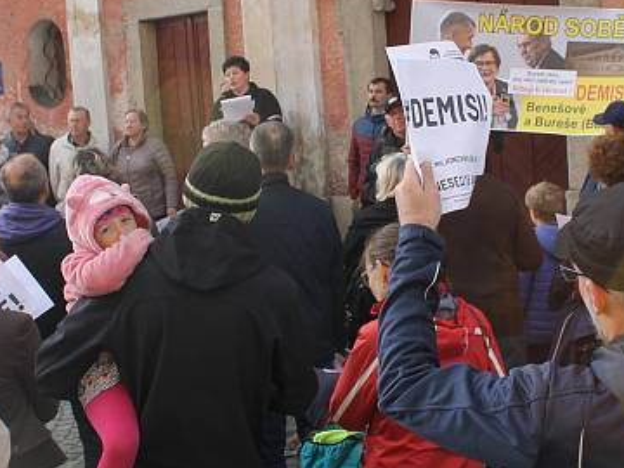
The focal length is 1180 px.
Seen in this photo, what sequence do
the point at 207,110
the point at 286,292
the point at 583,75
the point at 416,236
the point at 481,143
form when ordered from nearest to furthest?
the point at 416,236 < the point at 481,143 < the point at 286,292 < the point at 583,75 < the point at 207,110

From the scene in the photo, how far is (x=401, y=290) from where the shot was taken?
2299 mm

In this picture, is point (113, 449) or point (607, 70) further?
point (607, 70)

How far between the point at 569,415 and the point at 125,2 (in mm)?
11387

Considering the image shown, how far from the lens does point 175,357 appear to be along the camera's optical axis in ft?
11.2

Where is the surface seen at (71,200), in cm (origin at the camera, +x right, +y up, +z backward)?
(-74, 11, -370)

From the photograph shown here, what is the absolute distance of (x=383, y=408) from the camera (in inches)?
87.4

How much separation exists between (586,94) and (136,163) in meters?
4.36

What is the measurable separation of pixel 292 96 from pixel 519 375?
9052mm

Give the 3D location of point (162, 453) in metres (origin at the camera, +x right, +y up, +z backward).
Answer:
(-0.43, -0.64, -3.47)

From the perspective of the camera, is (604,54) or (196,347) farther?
(604,54)

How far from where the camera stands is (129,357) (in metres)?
3.44

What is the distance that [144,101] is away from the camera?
12955mm

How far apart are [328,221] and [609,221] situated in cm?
339

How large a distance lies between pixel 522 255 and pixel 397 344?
129 inches

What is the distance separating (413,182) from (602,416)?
0.65 metres

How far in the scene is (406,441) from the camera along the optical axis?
3.47 m

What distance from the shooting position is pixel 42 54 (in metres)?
14.6

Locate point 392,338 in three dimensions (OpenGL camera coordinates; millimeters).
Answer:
(155, -201, -2263)

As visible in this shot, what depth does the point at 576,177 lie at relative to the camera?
9751mm

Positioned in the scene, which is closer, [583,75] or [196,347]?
[196,347]

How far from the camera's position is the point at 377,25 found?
35.2 ft

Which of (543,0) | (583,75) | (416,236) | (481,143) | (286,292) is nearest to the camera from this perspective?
(416,236)
